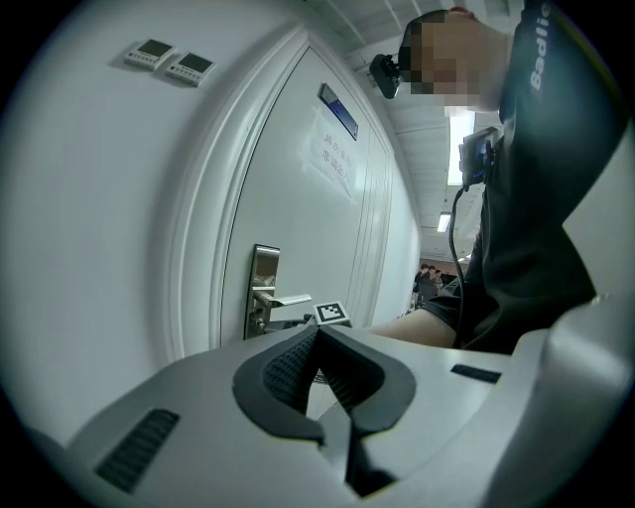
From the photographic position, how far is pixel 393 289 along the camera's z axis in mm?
1614

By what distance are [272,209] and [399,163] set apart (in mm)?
1624

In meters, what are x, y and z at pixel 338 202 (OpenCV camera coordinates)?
(0.085, -0.202, 0.576)

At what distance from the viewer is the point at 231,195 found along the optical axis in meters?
0.277

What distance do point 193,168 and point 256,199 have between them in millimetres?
152

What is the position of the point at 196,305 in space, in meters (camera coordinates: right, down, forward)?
(-0.234, 0.101, 0.236)

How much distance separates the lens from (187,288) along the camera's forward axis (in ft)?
0.711

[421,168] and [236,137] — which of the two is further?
[421,168]

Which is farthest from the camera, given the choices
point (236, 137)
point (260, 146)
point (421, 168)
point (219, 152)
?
point (421, 168)

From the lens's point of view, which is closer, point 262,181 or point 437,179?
point 262,181

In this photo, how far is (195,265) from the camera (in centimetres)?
23.0

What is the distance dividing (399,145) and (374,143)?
937mm

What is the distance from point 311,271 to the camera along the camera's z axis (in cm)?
50.5

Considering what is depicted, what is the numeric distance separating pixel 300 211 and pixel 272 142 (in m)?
0.207

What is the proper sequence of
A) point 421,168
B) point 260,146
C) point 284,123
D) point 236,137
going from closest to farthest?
point 236,137
point 260,146
point 284,123
point 421,168

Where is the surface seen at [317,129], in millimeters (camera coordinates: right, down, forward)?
(1, -433, 435)

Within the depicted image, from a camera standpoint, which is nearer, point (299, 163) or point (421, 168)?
point (299, 163)

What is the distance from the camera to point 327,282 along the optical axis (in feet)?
1.933

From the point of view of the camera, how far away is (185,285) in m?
0.213

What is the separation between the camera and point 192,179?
197mm

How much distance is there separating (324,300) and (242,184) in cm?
49.3

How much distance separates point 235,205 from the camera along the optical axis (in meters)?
0.291

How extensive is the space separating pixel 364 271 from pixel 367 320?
42.9cm
